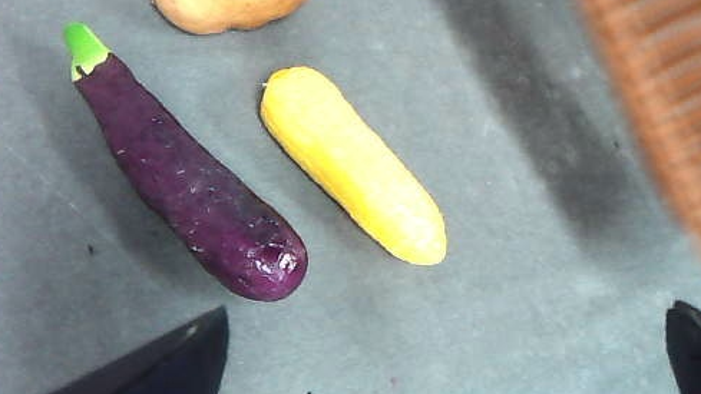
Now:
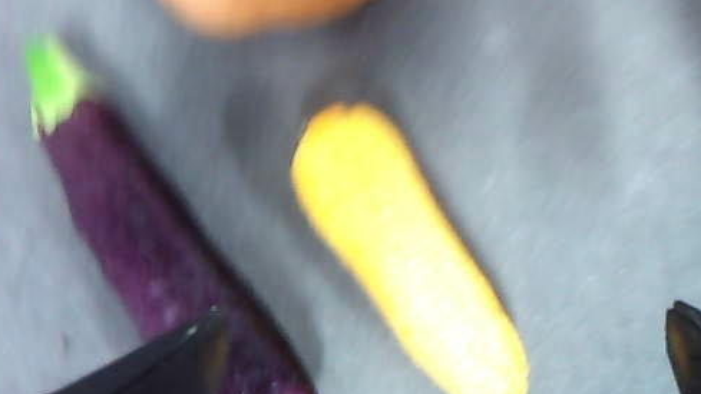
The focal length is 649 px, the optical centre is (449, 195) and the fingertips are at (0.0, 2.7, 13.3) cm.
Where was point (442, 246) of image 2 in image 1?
[377, 144]
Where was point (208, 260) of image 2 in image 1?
[212, 160]
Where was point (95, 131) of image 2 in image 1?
[124, 72]
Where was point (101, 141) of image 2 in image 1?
[128, 79]
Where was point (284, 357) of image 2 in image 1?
[277, 218]
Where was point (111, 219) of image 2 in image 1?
[139, 134]
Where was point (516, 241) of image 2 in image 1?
[416, 167]
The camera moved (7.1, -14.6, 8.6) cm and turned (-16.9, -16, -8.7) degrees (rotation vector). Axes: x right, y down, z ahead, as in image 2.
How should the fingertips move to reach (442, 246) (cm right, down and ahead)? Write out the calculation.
Same point in image 1: (377, 144)
Lens distortion: small
With the camera's turn undone = (377, 144) rotated by (16.9, 16, 8.7) degrees = (587, -58)
Disparity in y = -58 - 246 = -304 px
Pixels from centre = -58 - 195 = -253 px
Depth = (focal length * move down - pixels from centre * move ahead) / disparity = (649 * (-14.6) - (-253) * 8.6) / (-304) = (-9475.4 - (-2175.8)) / (-304) = -7299.6 / (-304) = 24.0 cm
Right of the camera = (x - centre x) * depth / focal length = (442 - 449) * 24.0 / 649 = -0.3 cm
Down from the camera = (y - centre y) * depth / focal length = (246 - 195) * 24.0 / 649 = 1.9 cm
From the fingertips = (right, down, depth) - fingertips = (-0.3, 1.9, 24.0) - (0.0, 2.7, 13.3) = (-0.3, -0.8, 10.7) cm
Would closing now pinch that exact spot? no
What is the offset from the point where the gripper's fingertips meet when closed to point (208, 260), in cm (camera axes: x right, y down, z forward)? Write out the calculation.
Same point in image 1: (212, 160)
Lens distortion: small
With the camera's turn undone = (212, 160) rotated by (16.9, 16, 8.7) degrees = (417, -56)
Disparity in y = -56 - 260 = -316 px
Pixels from centre = -56 - 195 = -251 px
Depth = (focal length * move down - pixels from centre * move ahead) / disparity = (649 * (-14.6) - (-251) * 8.6) / (-316) = (-9475.4 - (-2158.6)) / (-316) = -7316.8 / (-316) = 23.2 cm
Right of the camera = (x - centre x) * depth / focal length = (208 - 449) * 23.2 / 649 = -8.6 cm
Down from the camera = (y - centre y) * depth / focal length = (260 - 195) * 23.2 / 649 = 2.3 cm
From the fingertips = (right, down, depth) - fingertips = (-8.6, 2.3, 23.2) - (0.0, 2.7, 13.3) = (-8.6, -0.4, 9.9) cm
Would closing now pinch that exact spot? no
